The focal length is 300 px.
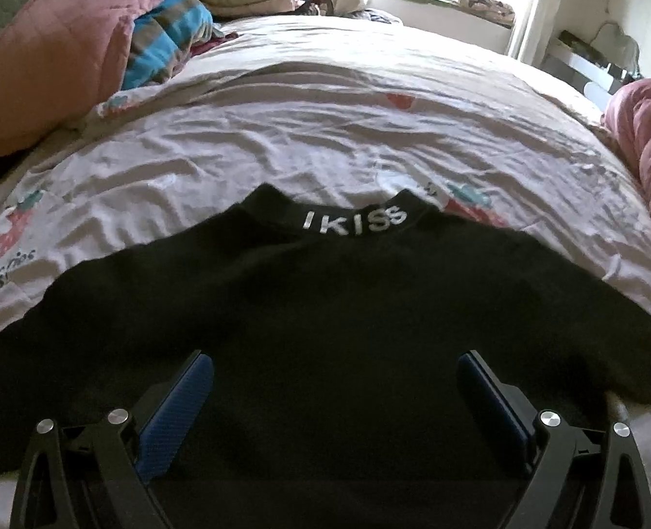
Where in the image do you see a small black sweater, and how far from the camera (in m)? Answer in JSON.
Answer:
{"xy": [333, 314], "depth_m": 0.196}

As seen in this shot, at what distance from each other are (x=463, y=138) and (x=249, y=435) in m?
0.420

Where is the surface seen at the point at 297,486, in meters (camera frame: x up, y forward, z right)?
(-0.121, 0.130, -0.016)

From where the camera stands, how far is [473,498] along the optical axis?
0.123 m

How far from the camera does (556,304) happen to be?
20.8 cm

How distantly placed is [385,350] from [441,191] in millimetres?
196

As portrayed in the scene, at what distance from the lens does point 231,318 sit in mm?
192

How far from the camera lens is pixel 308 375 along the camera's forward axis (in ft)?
0.550

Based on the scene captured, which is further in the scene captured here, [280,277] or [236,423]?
[280,277]

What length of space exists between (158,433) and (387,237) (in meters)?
0.216

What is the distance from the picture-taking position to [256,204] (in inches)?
9.40

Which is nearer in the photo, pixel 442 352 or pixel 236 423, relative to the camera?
pixel 236 423

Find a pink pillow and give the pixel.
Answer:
[51,56]

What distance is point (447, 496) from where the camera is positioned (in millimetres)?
126

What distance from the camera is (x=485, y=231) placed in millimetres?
259

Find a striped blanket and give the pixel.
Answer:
[168,36]

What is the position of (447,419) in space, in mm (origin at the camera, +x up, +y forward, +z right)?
(-93, 152, 73)

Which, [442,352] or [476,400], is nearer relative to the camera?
[476,400]

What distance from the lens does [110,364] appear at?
15.9cm

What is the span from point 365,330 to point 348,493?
0.341ft

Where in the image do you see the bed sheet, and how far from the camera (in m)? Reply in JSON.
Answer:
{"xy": [284, 139], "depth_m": 0.329}
